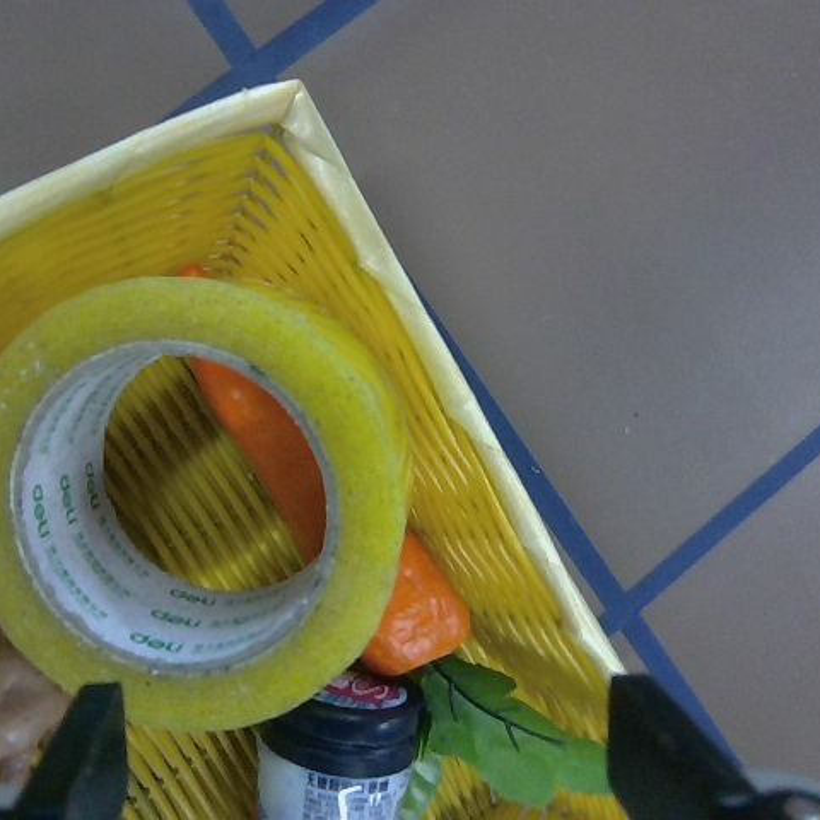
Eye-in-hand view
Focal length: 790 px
**Question:** Does the left half of the photo contain more or less of the basket weave than the right half?
**Answer:** more

**Question:** To drag the tape toward the middle of the image, which side of it do you hold, right or left?
**Answer:** right

**Question:** Reading the picture downward from its upper edge, which comes last, the basket weave or the tape?
**Answer:** the tape

